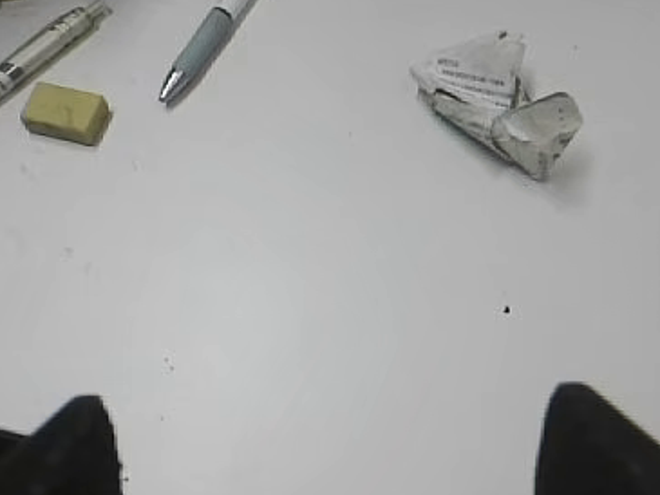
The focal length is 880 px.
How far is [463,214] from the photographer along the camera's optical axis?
1.221 feet

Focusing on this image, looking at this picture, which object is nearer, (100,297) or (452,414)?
(452,414)

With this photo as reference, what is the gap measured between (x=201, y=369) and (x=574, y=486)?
0.256 m

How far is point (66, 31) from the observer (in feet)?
1.382

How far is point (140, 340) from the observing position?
1.161ft

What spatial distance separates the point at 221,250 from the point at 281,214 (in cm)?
3.0

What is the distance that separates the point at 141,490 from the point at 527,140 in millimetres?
202

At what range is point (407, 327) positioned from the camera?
13.76 inches

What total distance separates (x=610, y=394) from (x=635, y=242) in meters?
0.067

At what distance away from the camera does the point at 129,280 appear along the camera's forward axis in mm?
367

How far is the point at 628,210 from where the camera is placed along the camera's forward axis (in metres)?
0.368

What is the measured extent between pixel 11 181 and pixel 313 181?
0.435 feet

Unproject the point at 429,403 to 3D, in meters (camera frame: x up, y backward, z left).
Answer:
(-0.059, -0.334, -0.038)

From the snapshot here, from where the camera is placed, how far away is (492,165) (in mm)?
383

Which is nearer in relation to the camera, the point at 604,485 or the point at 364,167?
the point at 604,485

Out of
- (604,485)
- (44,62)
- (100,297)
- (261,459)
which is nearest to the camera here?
(604,485)

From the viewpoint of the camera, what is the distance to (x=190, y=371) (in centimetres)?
34.7

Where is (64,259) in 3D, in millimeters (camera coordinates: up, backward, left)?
(-5, -373, 111)

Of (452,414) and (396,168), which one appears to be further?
(396,168)

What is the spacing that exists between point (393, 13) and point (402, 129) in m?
0.067

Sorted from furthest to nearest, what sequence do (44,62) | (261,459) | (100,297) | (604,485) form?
(44,62), (100,297), (261,459), (604,485)

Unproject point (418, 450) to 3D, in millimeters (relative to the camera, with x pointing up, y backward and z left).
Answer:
(-75, -326, -33)

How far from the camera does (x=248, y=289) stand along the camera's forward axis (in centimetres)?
36.1
